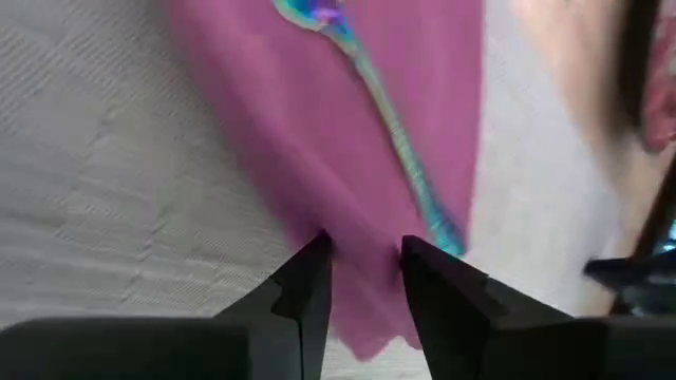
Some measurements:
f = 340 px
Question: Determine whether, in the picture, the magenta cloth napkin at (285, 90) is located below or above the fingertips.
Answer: above

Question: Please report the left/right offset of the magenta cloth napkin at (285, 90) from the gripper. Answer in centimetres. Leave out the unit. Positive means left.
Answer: +2.7

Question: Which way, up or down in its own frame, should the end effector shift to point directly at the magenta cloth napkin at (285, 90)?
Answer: up

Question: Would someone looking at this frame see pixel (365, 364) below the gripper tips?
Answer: yes

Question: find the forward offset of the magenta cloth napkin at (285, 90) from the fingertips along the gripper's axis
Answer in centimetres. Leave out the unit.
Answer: 1.5

